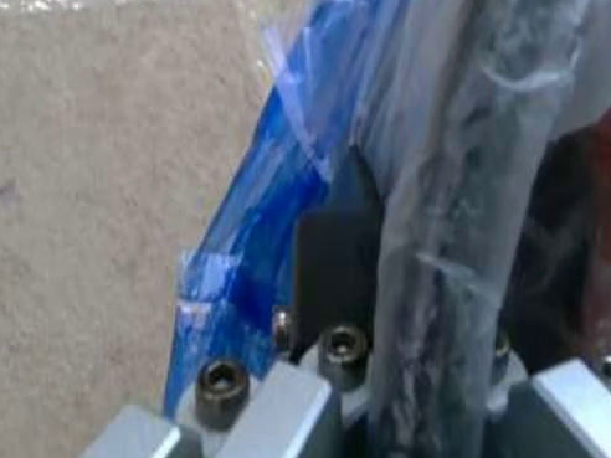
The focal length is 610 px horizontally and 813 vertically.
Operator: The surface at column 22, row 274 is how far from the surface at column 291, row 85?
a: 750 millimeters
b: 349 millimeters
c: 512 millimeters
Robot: b
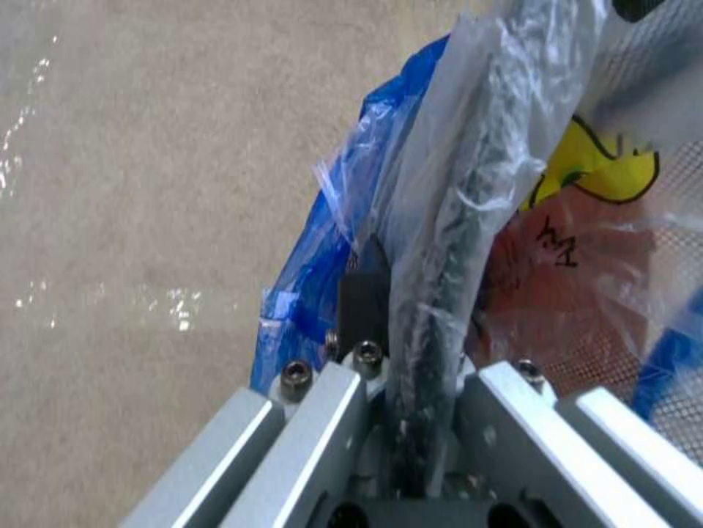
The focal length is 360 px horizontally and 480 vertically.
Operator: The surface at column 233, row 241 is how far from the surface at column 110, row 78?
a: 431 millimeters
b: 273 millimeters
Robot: b
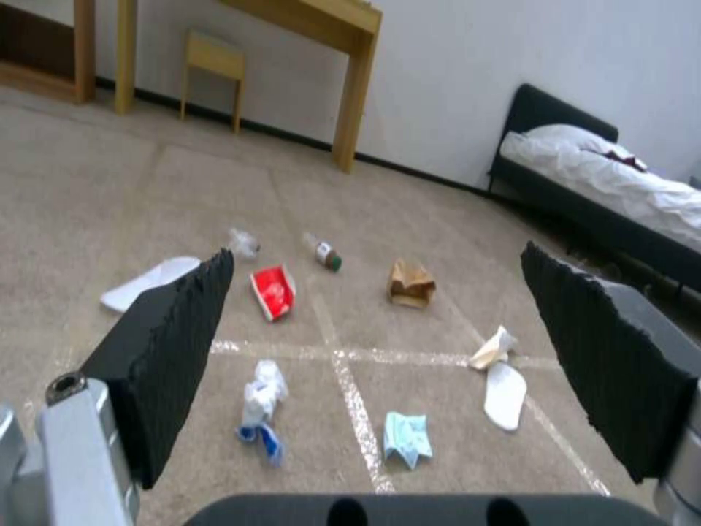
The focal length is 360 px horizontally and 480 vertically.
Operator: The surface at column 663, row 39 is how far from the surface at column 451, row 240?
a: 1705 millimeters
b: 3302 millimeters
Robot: b
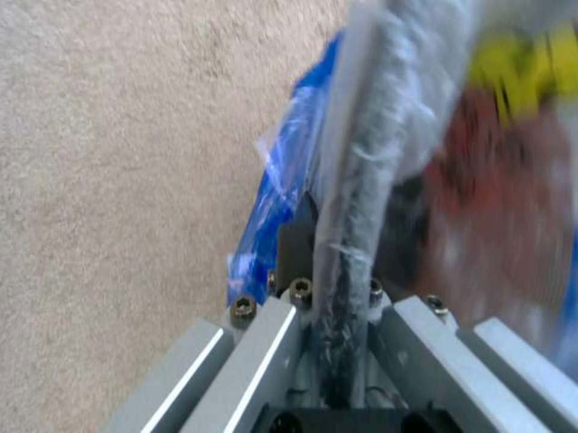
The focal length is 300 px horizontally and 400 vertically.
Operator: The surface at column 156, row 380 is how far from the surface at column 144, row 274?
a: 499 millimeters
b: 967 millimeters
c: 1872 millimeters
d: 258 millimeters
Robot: d
